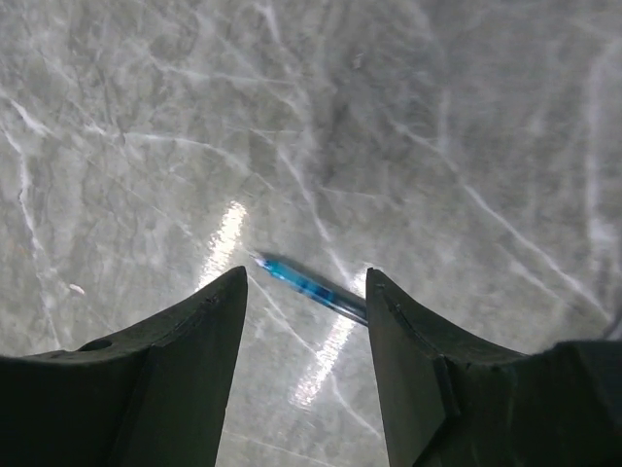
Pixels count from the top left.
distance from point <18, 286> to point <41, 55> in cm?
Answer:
12.8
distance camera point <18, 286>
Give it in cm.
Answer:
21.7
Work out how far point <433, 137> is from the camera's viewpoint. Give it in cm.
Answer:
18.4
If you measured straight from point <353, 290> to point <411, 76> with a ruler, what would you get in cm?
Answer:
11.1
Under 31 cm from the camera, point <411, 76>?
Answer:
yes
